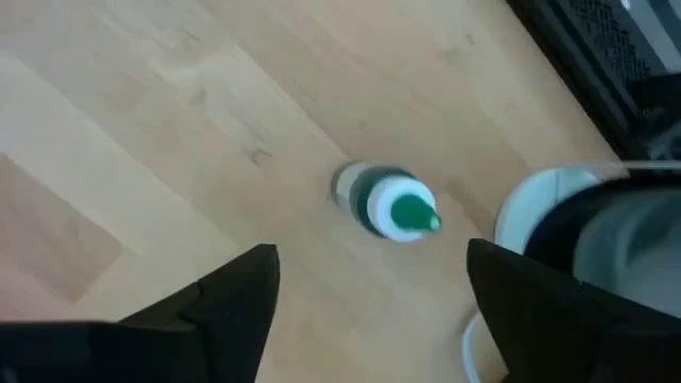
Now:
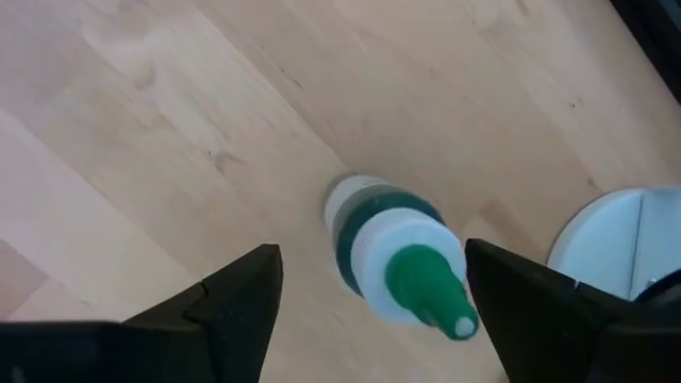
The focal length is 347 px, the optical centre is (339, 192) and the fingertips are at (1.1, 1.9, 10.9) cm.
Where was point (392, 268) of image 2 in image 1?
[393, 210]
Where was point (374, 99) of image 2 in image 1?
[366, 106]
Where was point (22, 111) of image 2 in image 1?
[103, 120]
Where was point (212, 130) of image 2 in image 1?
[248, 133]
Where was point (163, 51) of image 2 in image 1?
[210, 76]
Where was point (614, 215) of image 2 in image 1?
[539, 187]
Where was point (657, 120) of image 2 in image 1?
[566, 118]
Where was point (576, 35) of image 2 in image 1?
[508, 57]
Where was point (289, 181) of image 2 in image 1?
[307, 169]
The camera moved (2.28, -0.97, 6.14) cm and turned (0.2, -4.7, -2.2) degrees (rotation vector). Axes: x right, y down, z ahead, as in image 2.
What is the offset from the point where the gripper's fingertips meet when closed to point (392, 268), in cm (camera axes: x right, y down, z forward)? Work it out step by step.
In image 1: (393, 210)
Lens distortion: small
Without the rotation = (393, 210) rotated by (-0.2, 4.7, 2.2) degrees = (422, 214)
Shift in y = 214 - 268 = -54 px
Pixels from centre = 214 - 192 = 22 px
Depth = (focal length * move down - pixels from centre * move ahead) / shift = (347 * (-0.97) - 22 * 6.14) / (-54) = (-336.59 - 135.08) / (-54) = -471.67 / (-54) = 8.7 cm
Right of the camera = (x - centre x) * depth / focal length = (392 - 339) * 8.7 / 347 = 1.3 cm
Down from the camera = (y - centre y) * depth / focal length = (268 - 192) * 8.7 / 347 = 1.9 cm
Offset = (right, down, depth) - fingertips = (1.3, 1.9, 8.7) - (1.1, 1.9, 10.9) = (0.2, 0.0, -2.2) cm
Between the fingers? yes
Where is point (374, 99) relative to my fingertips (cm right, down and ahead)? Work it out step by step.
In image 1: (366, 106)
Lens distortion: small
Without the rotation = (366, 106) rotated by (-0.2, 4.7, 2.2) degrees = (398, 108)
Shift in x = 398 - 374 = 24 px
Pixels from centre = 398 - 339 = 59 px
Depth = (focal length * move right - pixels from centre * move ahead) / shift = (347 * 2.28 - 59 * 6.14) / 24 = (791.16 - 362.26) / 24 = 428.9 / 24 = 17.9 cm
Right of the camera = (x - centre x) * depth / focal length = (374 - 339) * 17.9 / 347 = 1.8 cm
Down from the camera = (y - centre y) * depth / focal length = (99 - 192) * 17.9 / 347 = -4.8 cm
Offset = (right, down, depth) - fingertips = (1.8, -4.8, 17.9) - (1.1, 1.9, 10.9) = (0.7, -6.7, 7.0) cm
Between the fingers? no
